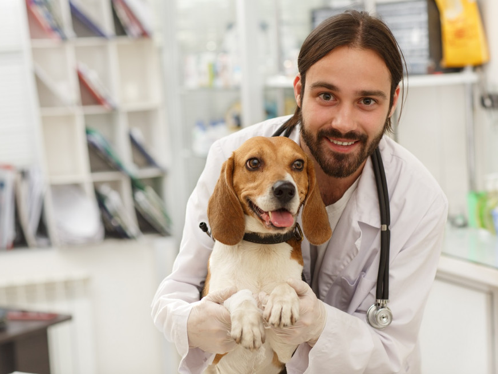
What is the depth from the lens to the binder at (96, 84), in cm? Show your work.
Edges: (77, 62), (114, 108)
Real span across the line of sight: about 35.2 cm
Span in the image = sqrt((114 - 77)^2 + (108 - 62)^2) = 59 px
Focal length: about 590 px
Depth = focal length * real span / span in the image = 590 * 35.2 / 59 = 352.0 cm
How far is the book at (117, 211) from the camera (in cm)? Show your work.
Edges: (100, 184), (129, 238)
Real span across the line of sight: about 37.6 cm
Span in the image = sqrt((129 - 100)^2 + (238 - 184)^2) = 61 px
Depth = focal length * real span / span in the image = 590 * 37.6 / 61 = 363.7 cm
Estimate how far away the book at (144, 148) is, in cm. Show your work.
Edges: (133, 127), (161, 170)
Real span across the line of sight: about 32.2 cm
Span in the image = sqrt((161 - 133)^2 + (170 - 127)^2) = 51 px
Depth = focal length * real span / span in the image = 590 * 32.2 / 51 = 372.5 cm
